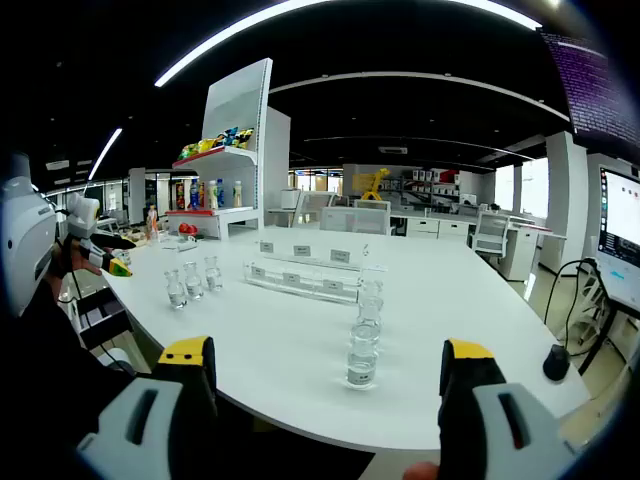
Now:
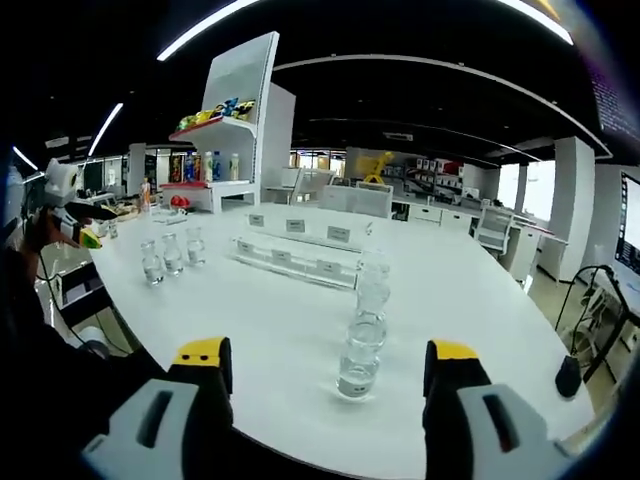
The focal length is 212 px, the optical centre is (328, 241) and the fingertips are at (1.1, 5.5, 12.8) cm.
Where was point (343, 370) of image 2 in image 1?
[350, 364]
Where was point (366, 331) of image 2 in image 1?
[366, 330]
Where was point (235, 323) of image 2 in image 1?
[253, 337]
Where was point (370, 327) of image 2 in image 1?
[369, 328]
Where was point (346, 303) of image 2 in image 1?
[350, 315]
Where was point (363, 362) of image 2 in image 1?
[364, 355]
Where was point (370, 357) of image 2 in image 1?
[369, 350]
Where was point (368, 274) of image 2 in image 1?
[368, 289]
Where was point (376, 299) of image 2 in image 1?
[373, 308]
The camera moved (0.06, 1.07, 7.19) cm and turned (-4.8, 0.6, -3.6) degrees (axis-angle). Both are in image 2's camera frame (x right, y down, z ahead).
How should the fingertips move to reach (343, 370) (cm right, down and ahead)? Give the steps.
Same point in image 1: (350, 364)
Lens distortion: too large to triangulate
Depth by eye ≈ 18.6 cm
Right of the camera ≈ 1.5 cm
Down from the camera ≈ 13.2 cm
From the fingertips = (right, down, depth) - fingertips = (1.5, 13.2, 18.6) - (1.1, 5.5, 12.8) = (0.4, 7.7, 5.8) cm
Is that point where the fingertips would close? no
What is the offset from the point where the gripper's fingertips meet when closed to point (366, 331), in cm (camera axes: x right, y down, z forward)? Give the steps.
Same point in image 1: (366, 330)
Lens distortion: too large to triangulate
Depth by eye ≈ 18.0 cm
Right of the camera ≈ 3.5 cm
Down from the camera ≈ 8.3 cm
From the fingertips = (right, down, depth) - fingertips = (3.5, 8.3, 18.0) - (1.1, 5.5, 12.8) = (2.4, 2.8, 5.2) cm
Is that point where the fingertips would close? no
